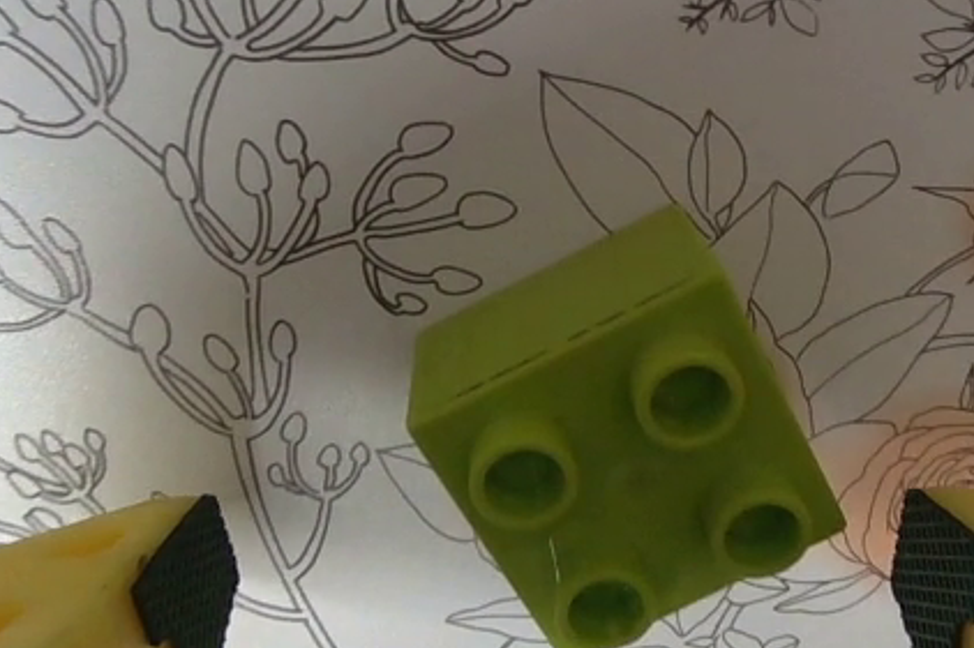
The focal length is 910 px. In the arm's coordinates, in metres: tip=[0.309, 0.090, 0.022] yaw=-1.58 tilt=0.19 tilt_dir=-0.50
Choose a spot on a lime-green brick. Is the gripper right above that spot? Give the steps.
Lime-green brick: pixel (603, 418)
Spot straight below the gripper: (567, 535)
Offset right in the picture ≈ 0.002 m
Offset up in the picture ≈ 0.018 m
Picture right, in the arm's axes = (cos(yaw), sin(yaw)) = (cos(-1.58), sin(-1.58)) = (-0.009, -1.000)
Picture up, in the arm's axes = (-sin(yaw), cos(yaw)) = (1.000, -0.009)
Move = offset right × picture right + offset up × picture up = 0.002 × (-0.009, -1.000) + 0.018 × (1.000, -0.009) = (0.018, -0.002) m
Target = tip + move = (0.309, 0.090) + (0.018, -0.002) = (0.327, 0.088) m
Length of the move = √(0.018² + (-0.002)²) = 0.018 m
Lined up (within 0.02 m)? 0.018 < 0.02, so yes
